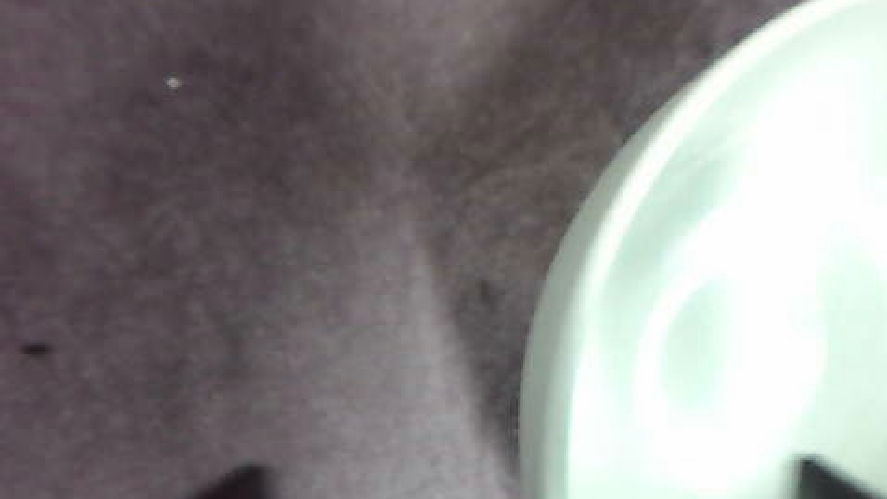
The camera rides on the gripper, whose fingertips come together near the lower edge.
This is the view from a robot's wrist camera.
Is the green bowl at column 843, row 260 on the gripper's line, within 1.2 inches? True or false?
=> False
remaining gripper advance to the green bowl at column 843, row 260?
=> 2.3 inches
